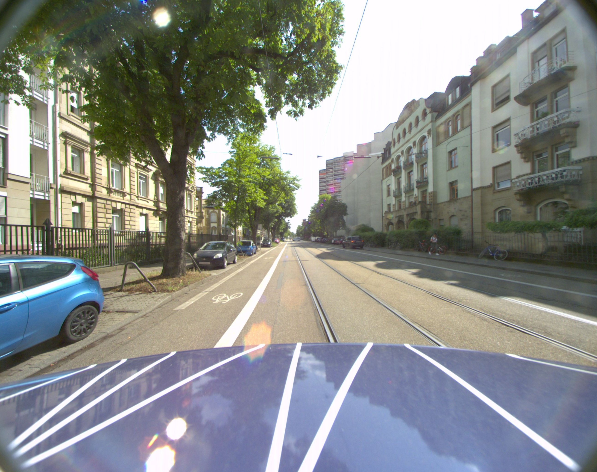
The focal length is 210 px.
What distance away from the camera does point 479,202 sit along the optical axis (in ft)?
63.4

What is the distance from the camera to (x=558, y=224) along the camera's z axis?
1153 centimetres

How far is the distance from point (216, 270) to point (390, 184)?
34.8m

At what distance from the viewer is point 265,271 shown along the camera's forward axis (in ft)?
34.7

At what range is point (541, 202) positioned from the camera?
47.5ft

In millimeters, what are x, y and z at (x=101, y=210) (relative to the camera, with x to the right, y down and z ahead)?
(-14842, -2073, 15690)

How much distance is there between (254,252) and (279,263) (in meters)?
7.92

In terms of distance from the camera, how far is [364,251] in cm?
2309

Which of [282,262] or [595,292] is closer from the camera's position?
[595,292]

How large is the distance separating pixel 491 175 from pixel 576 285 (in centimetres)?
1553

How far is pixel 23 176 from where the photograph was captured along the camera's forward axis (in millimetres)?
11235

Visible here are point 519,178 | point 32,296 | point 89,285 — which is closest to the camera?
point 32,296

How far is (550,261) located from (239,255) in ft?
62.1

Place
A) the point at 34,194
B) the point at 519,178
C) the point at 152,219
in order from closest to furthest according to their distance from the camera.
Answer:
the point at 34,194, the point at 519,178, the point at 152,219

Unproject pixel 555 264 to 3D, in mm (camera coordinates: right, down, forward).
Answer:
(11200, 1131, 9186)

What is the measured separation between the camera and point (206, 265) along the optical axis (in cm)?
1059

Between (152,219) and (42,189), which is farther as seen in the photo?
(152,219)

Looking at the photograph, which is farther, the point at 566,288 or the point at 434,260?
the point at 434,260

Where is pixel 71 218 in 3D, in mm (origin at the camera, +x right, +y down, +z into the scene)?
(-14940, -1278, 13739)

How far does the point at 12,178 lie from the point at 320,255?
18798 millimetres

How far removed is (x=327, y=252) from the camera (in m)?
21.3

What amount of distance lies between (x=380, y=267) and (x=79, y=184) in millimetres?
20237

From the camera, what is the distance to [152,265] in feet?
41.3
